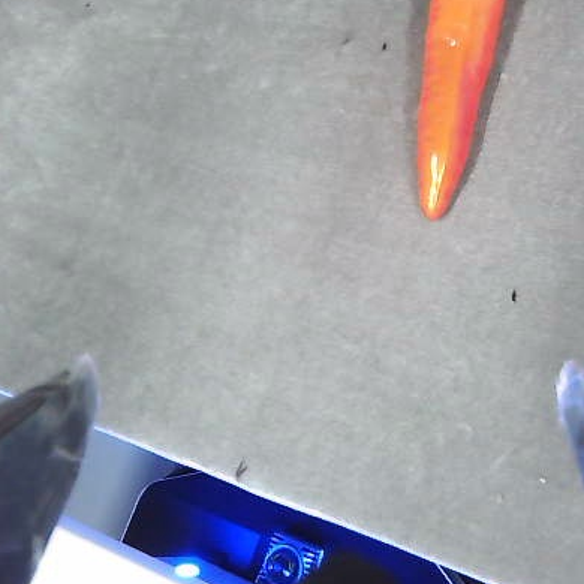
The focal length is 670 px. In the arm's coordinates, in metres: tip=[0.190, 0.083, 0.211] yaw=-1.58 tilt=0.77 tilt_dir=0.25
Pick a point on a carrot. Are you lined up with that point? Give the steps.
Carrot: at (457, 80)
Where the gripper would land if lowered straight down: (430, 458)
Gap right in the image ≈ 0.024 m
Gap up in the image ≈ 0.179 m
Image right, in the arm's axes = (cos(yaw), sin(yaw)) = (cos(-1.58), sin(-1.58)) = (-0.009, -1.000)
Image up, in the arm's axes = (-sin(yaw), cos(yaw)) = (1.000, -0.009)
Move = gap right · image right + gap up · image up = 0.024 · (-0.009, -1.000) + 0.179 · (1.000, -0.009) = (0.179, -0.026) m
New position = tip + move = (0.190, 0.083) + (0.179, -0.026) = (0.369, 0.057) m
Length of the move = √(0.179² + (-0.026)²) = 0.181 m
Lined up (within 0.02 m)? 0.181 ≥ 0.02, so no
